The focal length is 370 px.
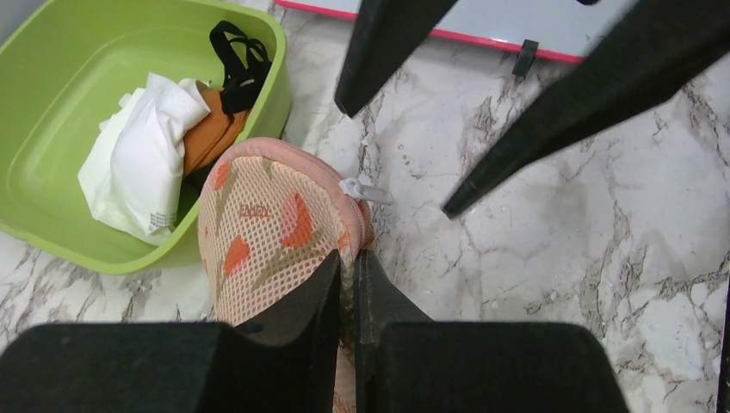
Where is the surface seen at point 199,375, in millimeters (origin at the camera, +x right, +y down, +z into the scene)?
(-14, 14, 31)

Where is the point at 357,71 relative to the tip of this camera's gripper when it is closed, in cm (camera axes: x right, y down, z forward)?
(0.4, -6.1, -3.5)

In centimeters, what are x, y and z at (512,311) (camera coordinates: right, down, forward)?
(11.3, 7.8, 29.2)

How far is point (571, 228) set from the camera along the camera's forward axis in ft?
1.004

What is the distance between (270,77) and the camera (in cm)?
32.3

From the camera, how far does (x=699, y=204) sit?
0.962ft

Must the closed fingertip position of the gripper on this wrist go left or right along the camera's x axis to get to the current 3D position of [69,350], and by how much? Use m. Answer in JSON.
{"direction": "left", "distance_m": 0.019}

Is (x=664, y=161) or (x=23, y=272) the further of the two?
(x=23, y=272)

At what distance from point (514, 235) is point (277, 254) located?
219 millimetres

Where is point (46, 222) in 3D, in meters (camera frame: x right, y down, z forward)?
(-0.324, 0.011, 0.372)

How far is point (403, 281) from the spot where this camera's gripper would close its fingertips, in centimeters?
17.7

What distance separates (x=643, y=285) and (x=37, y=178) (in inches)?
24.92

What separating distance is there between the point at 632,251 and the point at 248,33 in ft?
1.326

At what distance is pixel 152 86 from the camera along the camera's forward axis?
13.72 inches

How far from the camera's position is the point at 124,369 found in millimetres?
31

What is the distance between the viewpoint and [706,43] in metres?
0.068

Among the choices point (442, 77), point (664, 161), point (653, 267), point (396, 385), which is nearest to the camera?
point (396, 385)

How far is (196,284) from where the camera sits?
13.94 inches

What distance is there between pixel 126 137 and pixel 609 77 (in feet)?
1.200

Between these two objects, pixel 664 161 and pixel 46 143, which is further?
pixel 46 143

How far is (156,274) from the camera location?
0.367 meters

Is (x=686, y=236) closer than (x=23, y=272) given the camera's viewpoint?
Yes

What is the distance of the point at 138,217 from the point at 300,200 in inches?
9.53

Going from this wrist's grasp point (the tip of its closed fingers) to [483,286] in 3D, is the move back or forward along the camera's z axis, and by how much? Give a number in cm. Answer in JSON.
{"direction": "forward", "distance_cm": 15.4}

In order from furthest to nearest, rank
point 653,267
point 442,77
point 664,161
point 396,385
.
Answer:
point 442,77
point 664,161
point 653,267
point 396,385

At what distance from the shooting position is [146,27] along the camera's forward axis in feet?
1.480

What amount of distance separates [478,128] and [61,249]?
1.228 ft
